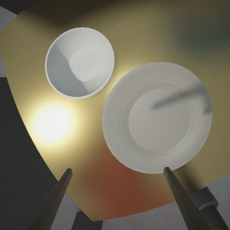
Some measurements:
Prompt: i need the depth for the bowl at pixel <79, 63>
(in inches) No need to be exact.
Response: 9

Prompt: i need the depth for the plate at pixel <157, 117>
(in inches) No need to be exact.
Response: 9

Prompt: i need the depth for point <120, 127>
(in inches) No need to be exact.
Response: 9

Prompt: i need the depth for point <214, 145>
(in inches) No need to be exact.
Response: 10

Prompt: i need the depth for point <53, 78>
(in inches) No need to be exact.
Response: 8

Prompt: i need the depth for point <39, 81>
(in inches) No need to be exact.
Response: 9

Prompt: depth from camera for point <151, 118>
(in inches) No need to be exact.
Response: 9

